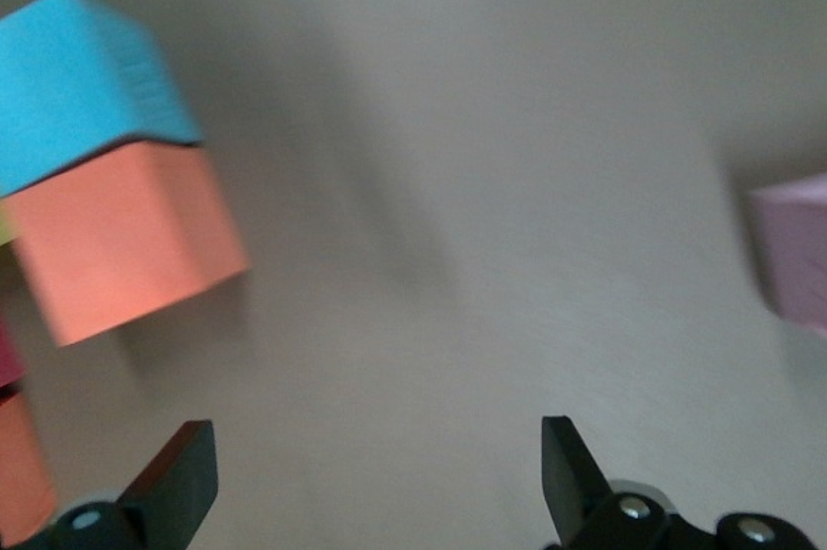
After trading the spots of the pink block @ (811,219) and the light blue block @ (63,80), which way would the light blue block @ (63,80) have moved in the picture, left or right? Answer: right
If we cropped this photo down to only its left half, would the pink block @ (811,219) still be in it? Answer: no
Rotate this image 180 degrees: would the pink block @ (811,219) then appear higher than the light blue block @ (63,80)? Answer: yes
